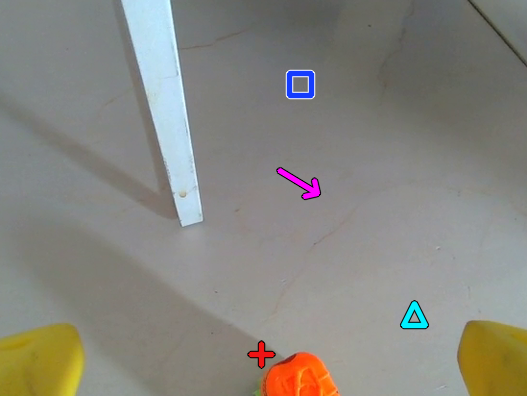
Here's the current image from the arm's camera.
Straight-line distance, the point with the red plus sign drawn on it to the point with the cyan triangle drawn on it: 8.0 centimeters.
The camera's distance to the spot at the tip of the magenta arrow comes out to 21.7 centimeters.
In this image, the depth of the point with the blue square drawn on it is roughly 25.7 centimeters.
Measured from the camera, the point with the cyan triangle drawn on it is 18.9 centimeters away.
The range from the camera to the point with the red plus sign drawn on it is 17.3 centimeters.
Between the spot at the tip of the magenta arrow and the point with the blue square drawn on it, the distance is 8.5 centimeters.
